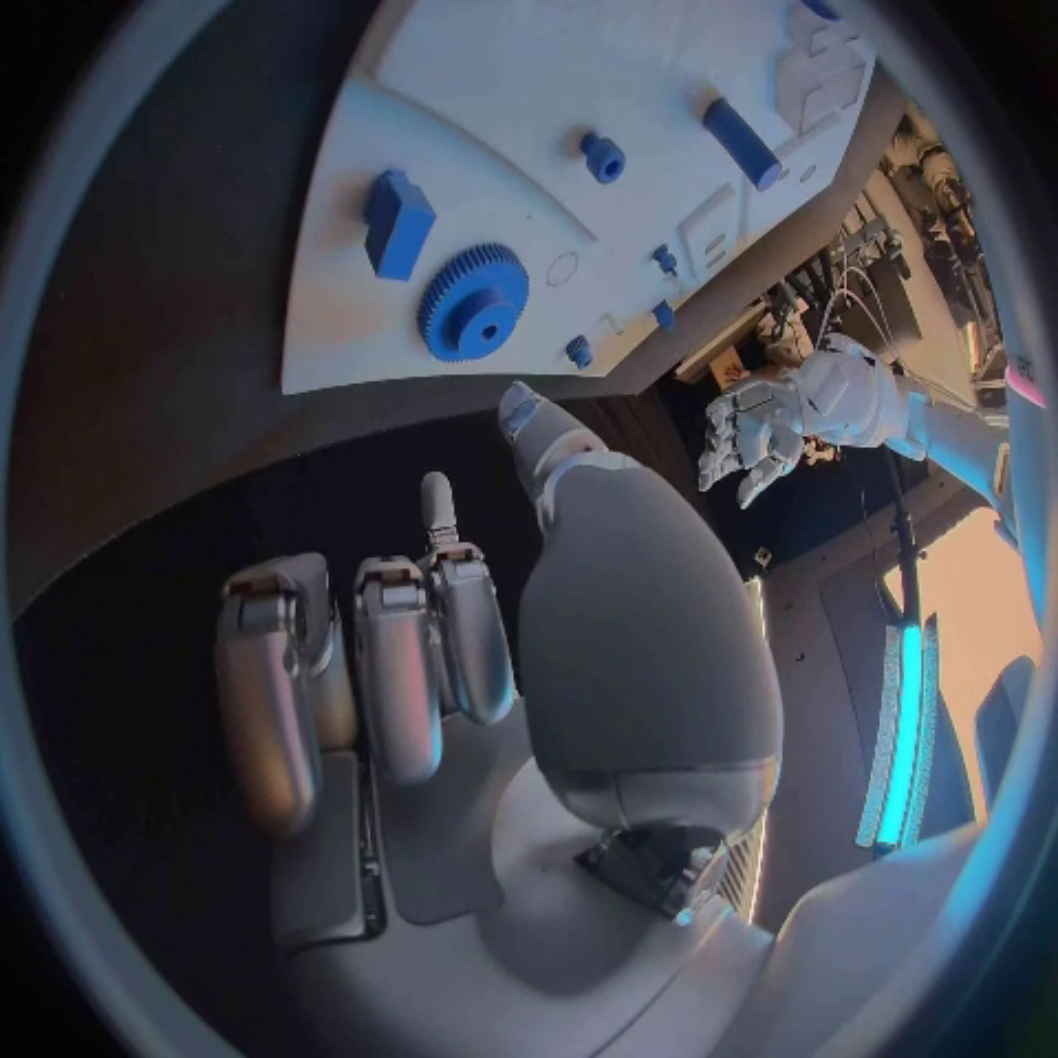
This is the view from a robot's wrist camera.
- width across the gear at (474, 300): 6 centimeters.
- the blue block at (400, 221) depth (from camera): 6 centimeters.
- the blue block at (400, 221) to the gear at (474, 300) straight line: 6 centimeters.
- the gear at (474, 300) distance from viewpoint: 12 centimeters.
